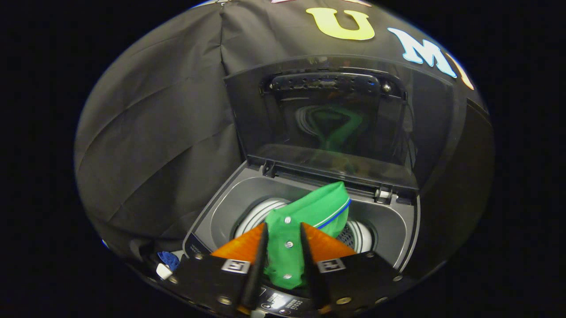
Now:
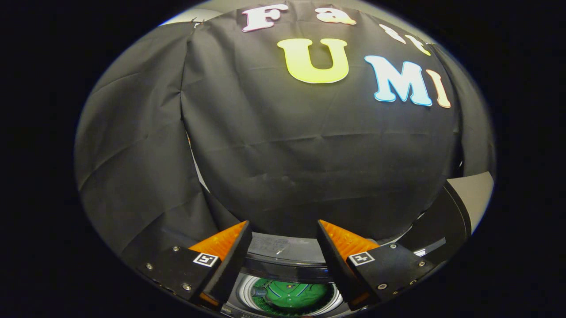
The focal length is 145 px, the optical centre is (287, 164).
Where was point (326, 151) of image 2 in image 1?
hidden
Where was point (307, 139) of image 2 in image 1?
hidden
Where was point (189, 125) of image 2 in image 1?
[228, 66]
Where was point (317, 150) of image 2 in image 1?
hidden
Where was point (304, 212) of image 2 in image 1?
hidden
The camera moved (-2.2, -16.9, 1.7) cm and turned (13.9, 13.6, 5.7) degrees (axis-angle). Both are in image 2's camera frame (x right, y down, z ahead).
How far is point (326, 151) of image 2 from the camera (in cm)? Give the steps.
Match in image 1: hidden, so can't triangulate
Depth ≈ 61.6 cm
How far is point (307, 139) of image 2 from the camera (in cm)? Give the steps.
Match in image 1: hidden, so can't triangulate
Depth ≈ 60.1 cm
